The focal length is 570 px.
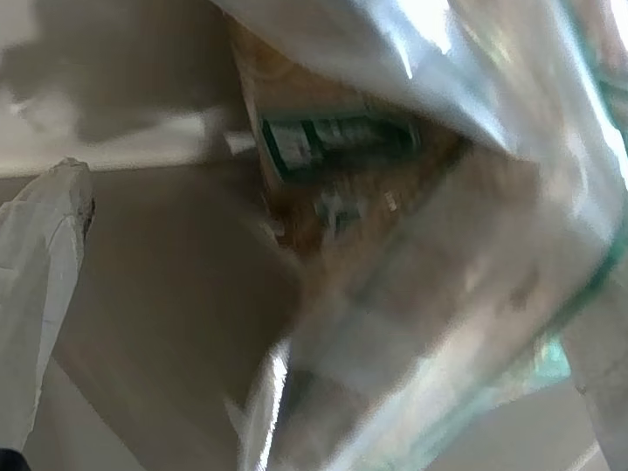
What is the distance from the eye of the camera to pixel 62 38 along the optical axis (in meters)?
0.136

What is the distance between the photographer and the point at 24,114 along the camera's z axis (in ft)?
0.470

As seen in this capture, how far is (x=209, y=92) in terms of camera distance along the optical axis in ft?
0.586

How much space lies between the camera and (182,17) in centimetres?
15.2

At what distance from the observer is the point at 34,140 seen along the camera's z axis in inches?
5.92

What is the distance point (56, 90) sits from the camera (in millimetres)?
145

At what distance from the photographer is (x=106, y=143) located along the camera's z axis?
0.166 m

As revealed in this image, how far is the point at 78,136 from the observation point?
15.9 centimetres

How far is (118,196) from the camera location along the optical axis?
0.171 meters
